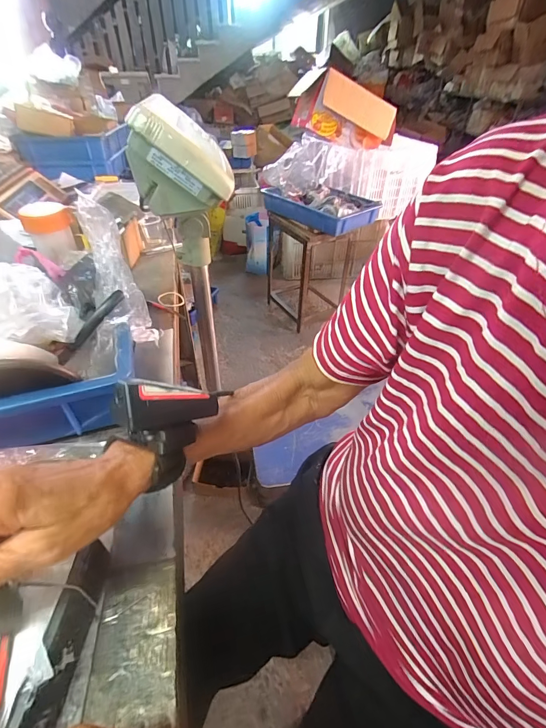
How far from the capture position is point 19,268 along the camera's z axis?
413 millimetres

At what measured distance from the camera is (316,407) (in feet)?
1.17

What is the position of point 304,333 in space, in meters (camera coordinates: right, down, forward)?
(0.143, -0.138, 1.590)

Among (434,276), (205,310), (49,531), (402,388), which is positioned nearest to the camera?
(49,531)

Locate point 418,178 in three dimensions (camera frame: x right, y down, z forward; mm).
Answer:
(682, -868, 1639)

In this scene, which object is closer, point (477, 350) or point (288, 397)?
point (477, 350)

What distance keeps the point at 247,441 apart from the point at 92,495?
0.14 metres

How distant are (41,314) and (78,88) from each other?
64.00 inches

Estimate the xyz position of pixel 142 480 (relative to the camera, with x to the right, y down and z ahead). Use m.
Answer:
(-0.087, 0.077, 0.234)

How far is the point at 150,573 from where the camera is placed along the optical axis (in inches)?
11.30

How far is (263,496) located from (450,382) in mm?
874

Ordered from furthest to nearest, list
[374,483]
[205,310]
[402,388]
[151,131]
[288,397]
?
1. [205,310]
2. [151,131]
3. [288,397]
4. [374,483]
5. [402,388]

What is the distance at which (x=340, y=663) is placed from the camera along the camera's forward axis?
34.3 centimetres

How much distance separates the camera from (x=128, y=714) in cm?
22.5

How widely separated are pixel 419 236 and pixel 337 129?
5.703 feet

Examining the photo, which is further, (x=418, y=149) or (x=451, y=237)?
(x=418, y=149)

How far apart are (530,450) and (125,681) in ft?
0.96

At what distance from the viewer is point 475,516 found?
0.706 ft

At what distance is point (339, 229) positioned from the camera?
128.8 cm

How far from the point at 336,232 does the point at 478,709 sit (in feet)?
4.23

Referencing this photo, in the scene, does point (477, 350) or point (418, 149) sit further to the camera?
point (418, 149)

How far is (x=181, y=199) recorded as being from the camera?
0.53m

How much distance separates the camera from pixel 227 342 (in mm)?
1571
